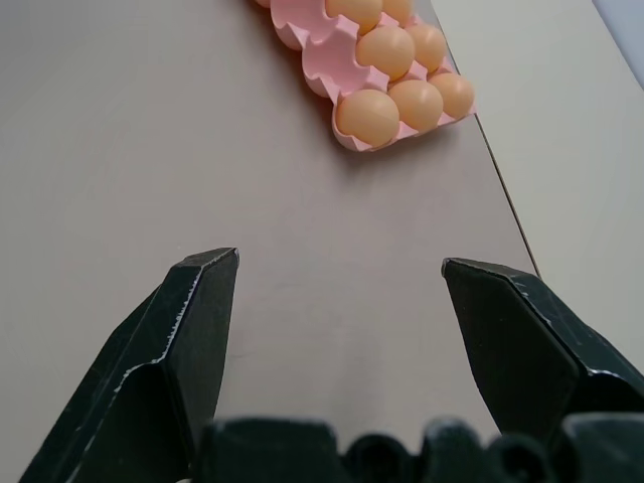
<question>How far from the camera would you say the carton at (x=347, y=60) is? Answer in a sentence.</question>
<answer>By my estimate, the carton at (x=347, y=60) is 27.5 centimeters from the camera.</answer>
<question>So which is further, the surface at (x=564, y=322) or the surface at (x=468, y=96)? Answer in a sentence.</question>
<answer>Of the two, the surface at (x=564, y=322) and the surface at (x=468, y=96), the farther is the surface at (x=468, y=96).</answer>
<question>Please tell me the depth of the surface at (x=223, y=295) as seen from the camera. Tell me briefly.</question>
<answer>The surface at (x=223, y=295) sits 8.8 centimeters from the camera.</answer>
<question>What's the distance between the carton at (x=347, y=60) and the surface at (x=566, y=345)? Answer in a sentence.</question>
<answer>The segment joining the carton at (x=347, y=60) and the surface at (x=566, y=345) has a length of 25.8 centimeters.</answer>
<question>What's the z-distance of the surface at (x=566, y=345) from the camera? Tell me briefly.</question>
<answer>The depth of the surface at (x=566, y=345) is 6.0 centimeters.</answer>
